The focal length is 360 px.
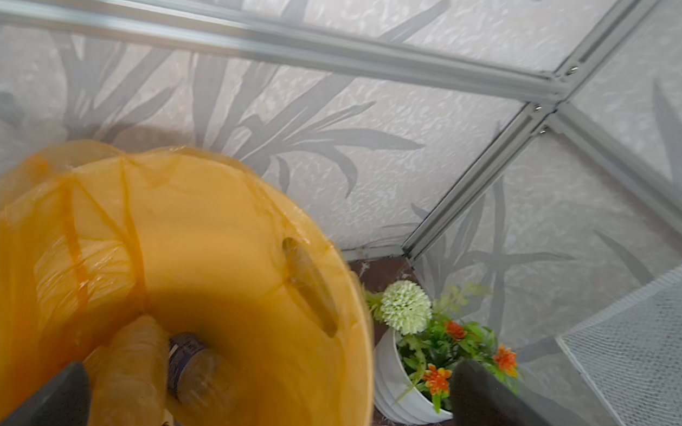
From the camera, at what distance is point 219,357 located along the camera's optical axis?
42.9 cm

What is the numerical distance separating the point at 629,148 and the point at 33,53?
2.314ft

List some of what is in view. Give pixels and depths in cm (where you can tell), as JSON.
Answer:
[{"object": "crumpled clear bottle", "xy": [128, 376]}, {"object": "blue-labelled bottle", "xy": [198, 368], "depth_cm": 40.4}]

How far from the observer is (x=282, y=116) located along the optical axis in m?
0.434

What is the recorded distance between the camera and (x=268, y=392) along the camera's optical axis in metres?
0.384

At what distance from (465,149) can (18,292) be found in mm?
647

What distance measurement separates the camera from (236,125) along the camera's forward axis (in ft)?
1.353

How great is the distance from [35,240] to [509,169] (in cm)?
68.4

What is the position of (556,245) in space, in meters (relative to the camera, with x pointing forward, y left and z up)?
(0.650, -0.323, -0.042)

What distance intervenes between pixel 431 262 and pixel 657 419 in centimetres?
36.8

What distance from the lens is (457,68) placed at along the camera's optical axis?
0.468m

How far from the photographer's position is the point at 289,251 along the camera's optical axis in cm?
32.8

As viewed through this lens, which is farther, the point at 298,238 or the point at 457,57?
the point at 457,57

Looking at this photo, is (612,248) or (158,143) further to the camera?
(612,248)

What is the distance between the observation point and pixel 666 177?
1.790 ft

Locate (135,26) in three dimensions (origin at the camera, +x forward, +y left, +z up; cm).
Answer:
(25.6, 16.4, 13.9)

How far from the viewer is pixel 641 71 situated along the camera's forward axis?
0.546 metres

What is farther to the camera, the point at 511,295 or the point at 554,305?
the point at 511,295
